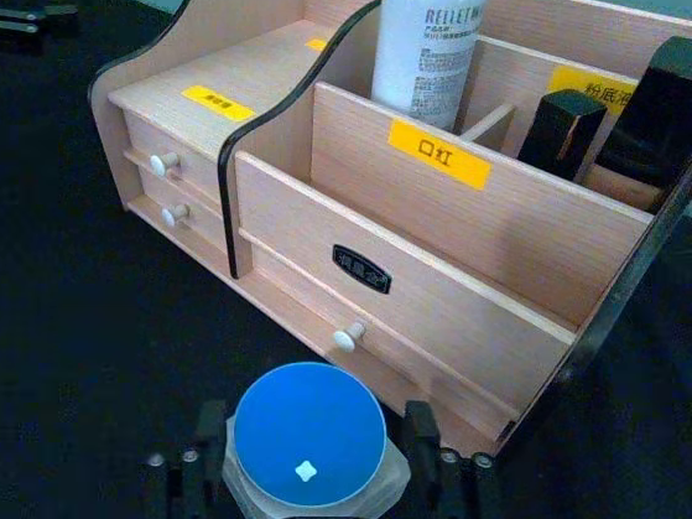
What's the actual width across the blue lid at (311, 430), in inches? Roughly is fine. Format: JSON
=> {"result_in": 2}
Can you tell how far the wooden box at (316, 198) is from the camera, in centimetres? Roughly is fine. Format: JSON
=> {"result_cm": 20}
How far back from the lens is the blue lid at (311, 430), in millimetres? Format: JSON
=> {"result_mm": 169}
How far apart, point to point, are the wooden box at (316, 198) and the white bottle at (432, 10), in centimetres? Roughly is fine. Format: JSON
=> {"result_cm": 9}
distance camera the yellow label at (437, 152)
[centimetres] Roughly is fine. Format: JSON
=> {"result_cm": 22}
